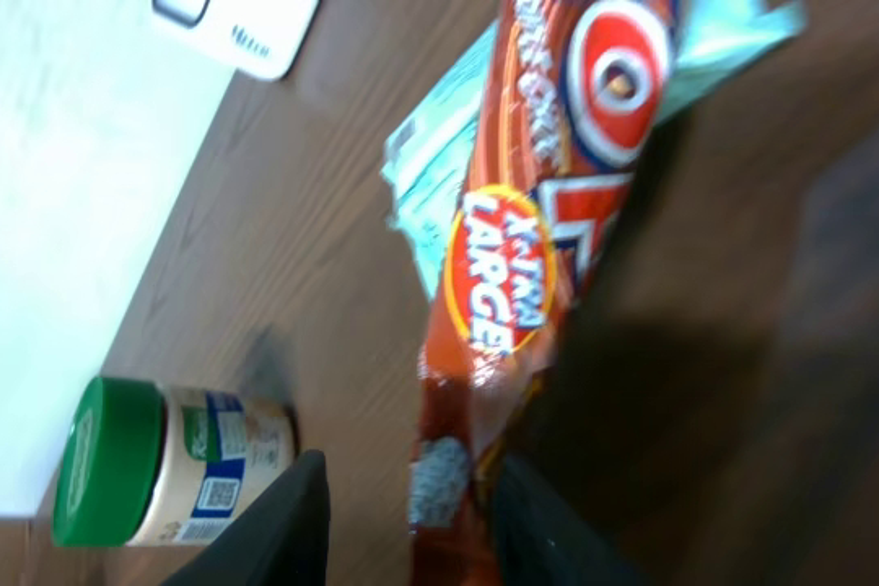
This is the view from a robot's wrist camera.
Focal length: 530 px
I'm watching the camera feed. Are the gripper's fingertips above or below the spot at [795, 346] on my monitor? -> In the image, the gripper's fingertips are below the spot at [795, 346].
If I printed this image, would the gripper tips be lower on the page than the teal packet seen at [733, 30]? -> Yes.
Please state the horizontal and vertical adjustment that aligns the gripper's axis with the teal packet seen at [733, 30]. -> In the gripper's frame, pointing the fingers straight at the teal packet seen at [733, 30] calls for a shift of 7.3 cm to the right and 7.4 cm up.
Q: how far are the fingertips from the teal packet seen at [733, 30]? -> The fingertips are 11.9 cm from the teal packet seen at [733, 30].
